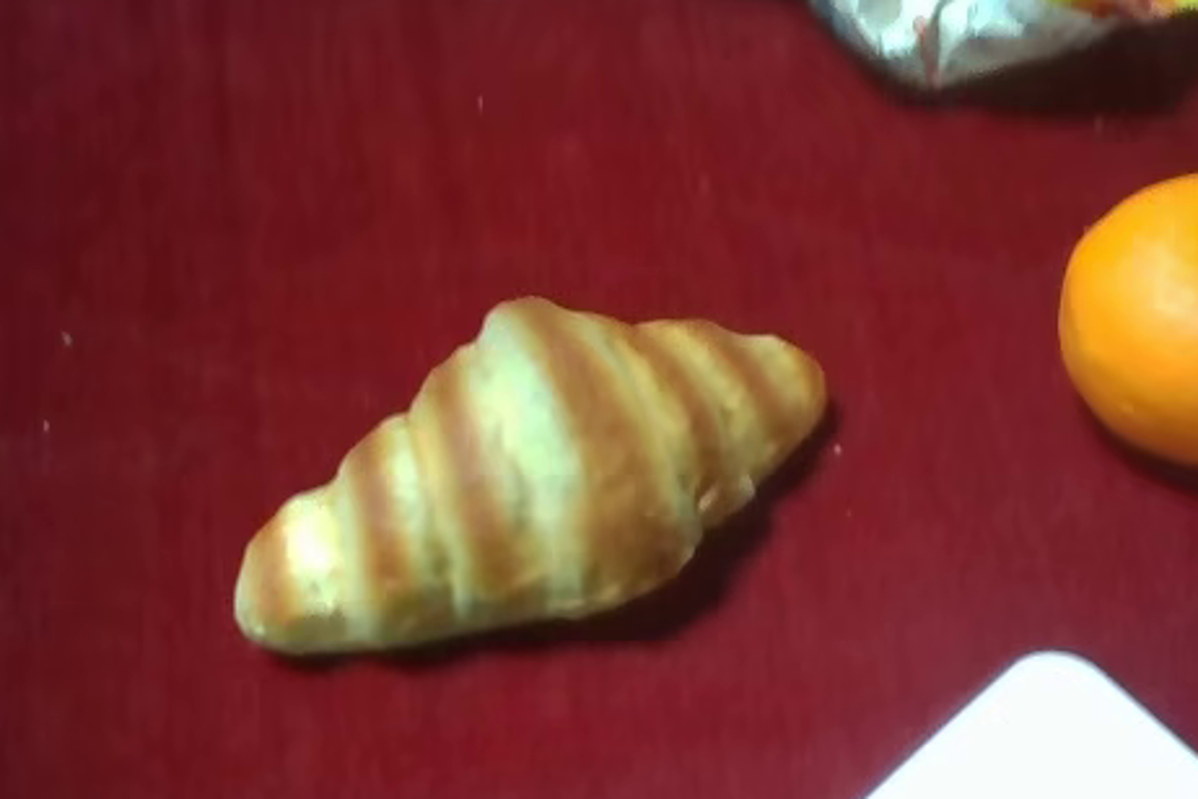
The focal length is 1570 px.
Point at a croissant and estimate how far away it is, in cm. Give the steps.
Position in the image: (558, 468)
Opposite edges: (423, 384), (625, 600)
Apparent size = √((625 − 423)² + (600 − 384)²) = 296 px
Real size ≈ 7.3 cm
Depth = focal length × real size ÷ apparent size = 1570 × 7.3 ÷ 296 = 38.7 cm
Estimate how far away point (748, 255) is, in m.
0.446
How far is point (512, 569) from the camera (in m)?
0.368
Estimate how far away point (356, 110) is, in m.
0.468
